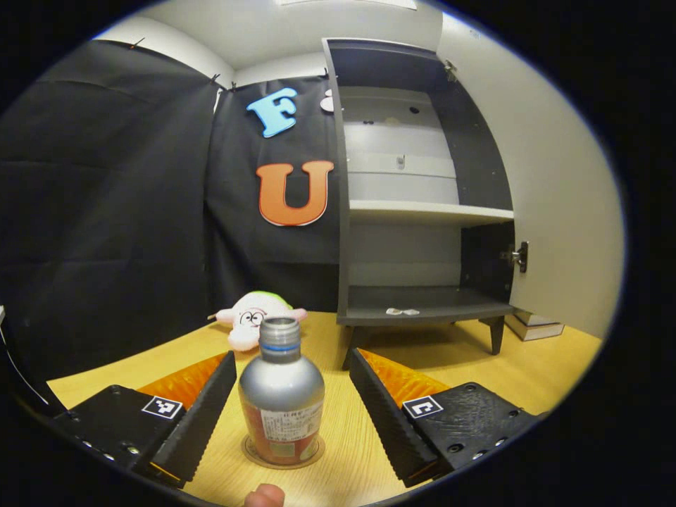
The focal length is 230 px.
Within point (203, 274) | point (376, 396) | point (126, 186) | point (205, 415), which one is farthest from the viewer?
point (203, 274)

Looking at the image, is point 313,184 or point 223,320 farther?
point 313,184

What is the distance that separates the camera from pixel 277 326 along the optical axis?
12.4 cm

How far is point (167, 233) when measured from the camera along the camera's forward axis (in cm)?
61.9

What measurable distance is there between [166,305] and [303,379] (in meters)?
0.767

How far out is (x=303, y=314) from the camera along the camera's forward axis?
1.660 ft

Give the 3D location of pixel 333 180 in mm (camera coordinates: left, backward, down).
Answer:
(9, -746, -287)

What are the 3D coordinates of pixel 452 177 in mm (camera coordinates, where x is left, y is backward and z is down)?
(-340, -561, -243)

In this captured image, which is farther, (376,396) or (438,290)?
(438,290)

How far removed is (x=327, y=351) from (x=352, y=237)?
0.314 metres

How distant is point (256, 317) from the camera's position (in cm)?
43.6

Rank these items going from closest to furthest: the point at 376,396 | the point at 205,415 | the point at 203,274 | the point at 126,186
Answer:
1. the point at 205,415
2. the point at 376,396
3. the point at 126,186
4. the point at 203,274

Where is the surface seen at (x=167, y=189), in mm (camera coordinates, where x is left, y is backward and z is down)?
(600, -612, -271)

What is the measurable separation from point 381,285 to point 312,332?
22.6 cm

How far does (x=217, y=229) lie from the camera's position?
0.765 metres

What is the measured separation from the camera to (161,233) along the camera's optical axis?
0.599 metres

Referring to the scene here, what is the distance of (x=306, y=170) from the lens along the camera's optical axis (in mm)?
756

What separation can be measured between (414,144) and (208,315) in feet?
3.295

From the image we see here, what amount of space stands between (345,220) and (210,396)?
29.0 cm

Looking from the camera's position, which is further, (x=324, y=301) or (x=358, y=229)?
(x=324, y=301)

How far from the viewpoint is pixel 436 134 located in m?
0.563

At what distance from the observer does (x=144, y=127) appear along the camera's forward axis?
0.471 m

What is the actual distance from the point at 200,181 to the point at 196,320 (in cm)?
63.6
